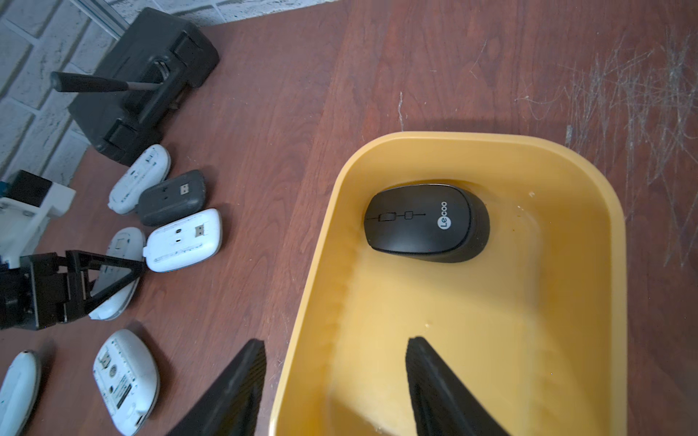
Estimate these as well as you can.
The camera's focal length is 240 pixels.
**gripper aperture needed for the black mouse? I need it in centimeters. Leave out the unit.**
5.6

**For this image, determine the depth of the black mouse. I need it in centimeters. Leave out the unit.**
18.7

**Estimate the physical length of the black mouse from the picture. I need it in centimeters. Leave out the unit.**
9.7

